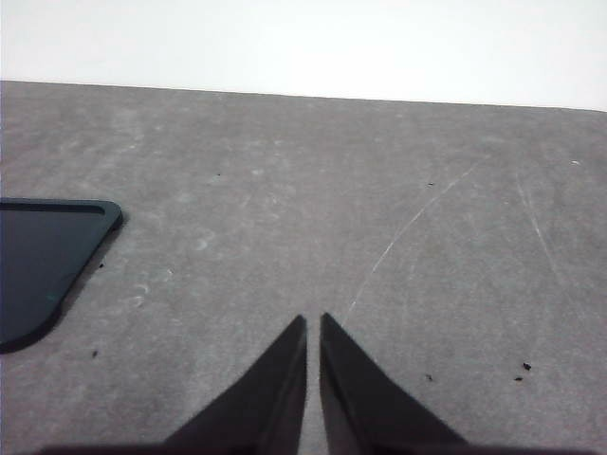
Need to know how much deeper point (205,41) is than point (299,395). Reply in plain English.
Point (205,41) is 52.9 centimetres farther back.
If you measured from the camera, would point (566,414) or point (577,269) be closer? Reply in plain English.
It's point (566,414).
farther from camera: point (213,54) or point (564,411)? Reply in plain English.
Point (213,54) is deeper.
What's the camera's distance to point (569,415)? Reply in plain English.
That's 23.2 centimetres.
